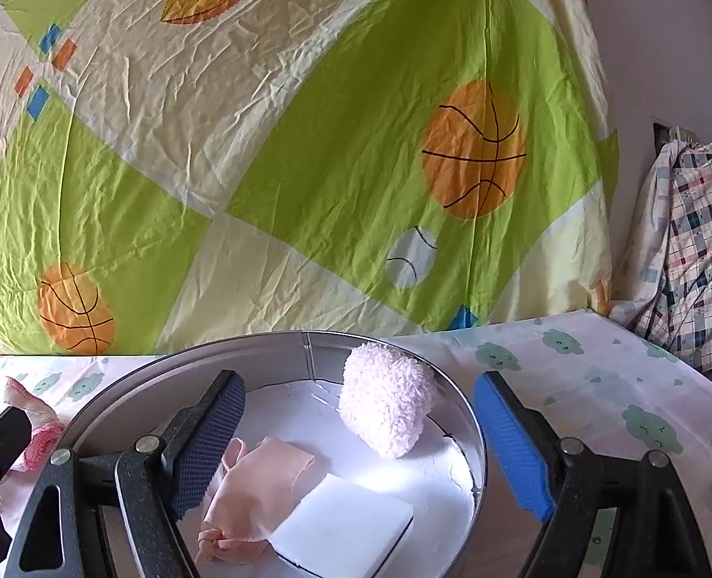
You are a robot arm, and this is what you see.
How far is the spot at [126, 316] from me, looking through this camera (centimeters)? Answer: 36.7 centimeters
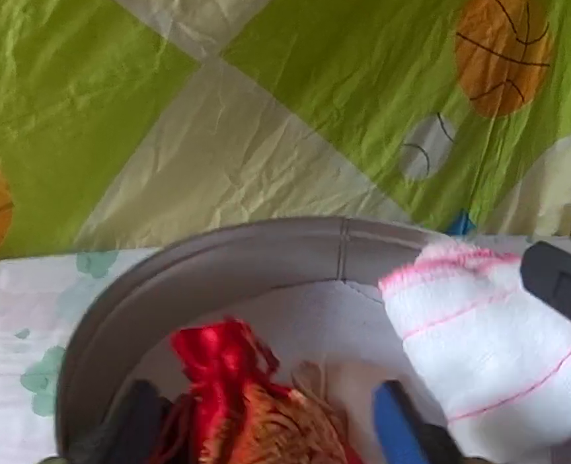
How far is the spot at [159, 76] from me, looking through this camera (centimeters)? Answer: 28.7 centimeters
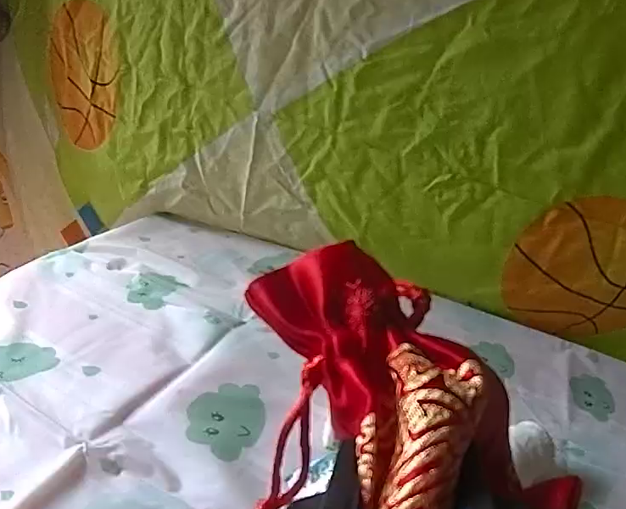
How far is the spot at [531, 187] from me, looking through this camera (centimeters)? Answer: 38.9 centimeters
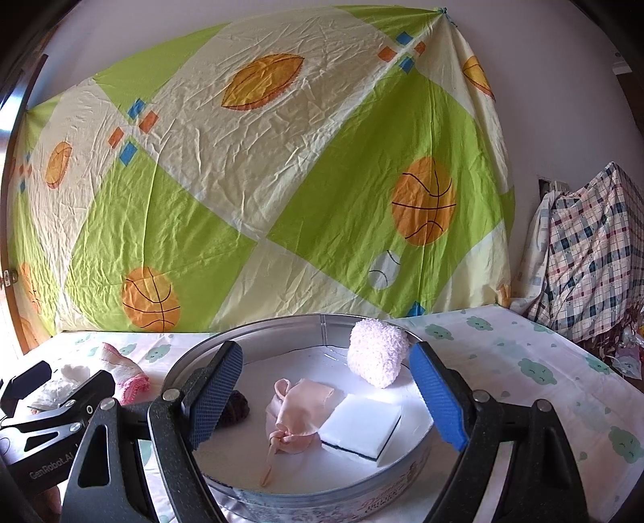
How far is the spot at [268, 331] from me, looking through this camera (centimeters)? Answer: 33.7 centimeters
